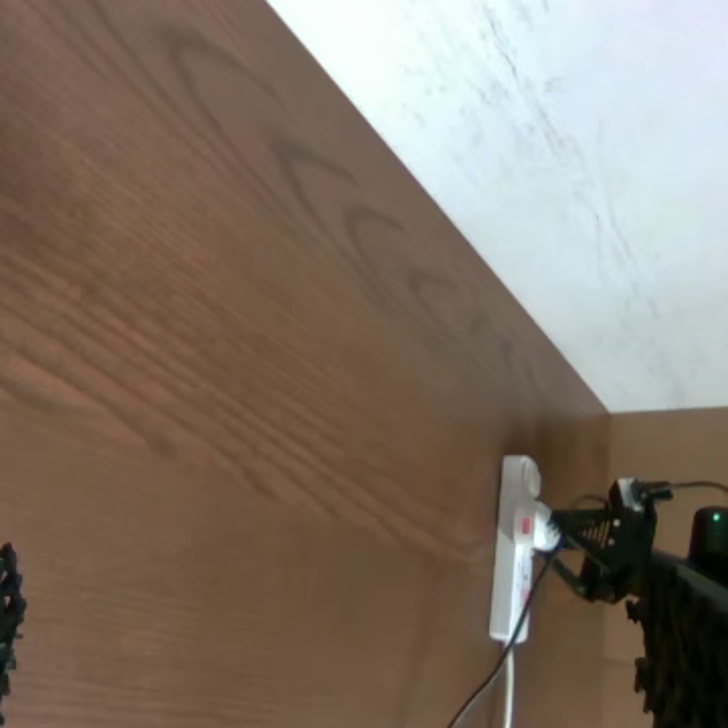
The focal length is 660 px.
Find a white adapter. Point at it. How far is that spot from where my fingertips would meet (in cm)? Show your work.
Where the fingertips would meet: pixel (338, 597), depth ≈ 9.5 cm
White adapter: pixel (526, 534), depth ≈ 72.7 cm
Ahead = object depth - fingertip depth = 72.7 - 9.5 = 63.2 cm
Right of the fingertips ≈ 20.2 cm
Down from the fingertips ≈ 15.4 cm
Total distance = √(ahead² + right² + down²) = √(63.2² + 20.2² + 15.4²) = 68.1 cm
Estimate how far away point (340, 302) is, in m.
0.549
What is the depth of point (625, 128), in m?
0.567
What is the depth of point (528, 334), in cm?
89.5
